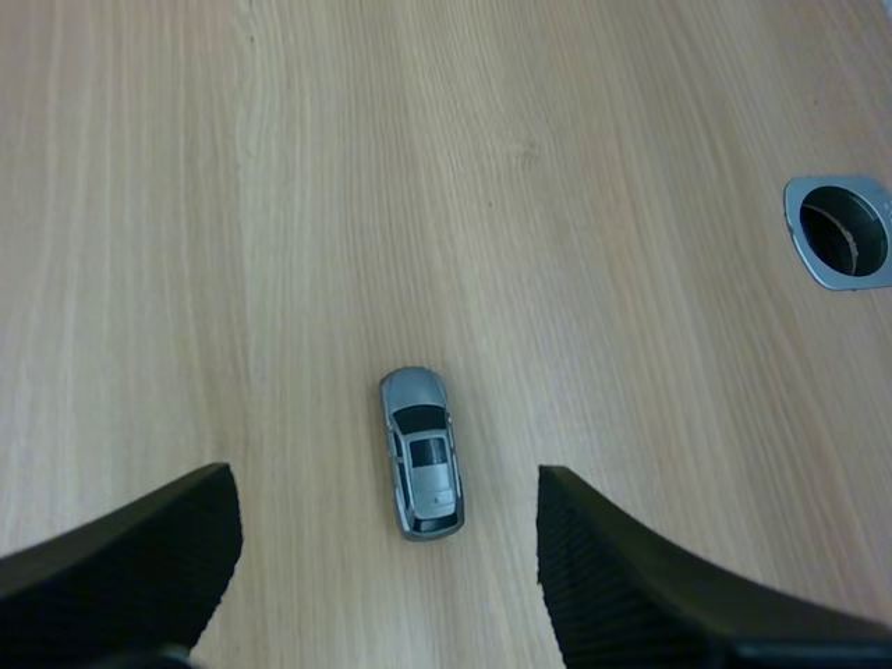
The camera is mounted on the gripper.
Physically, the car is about 7 cm in length.
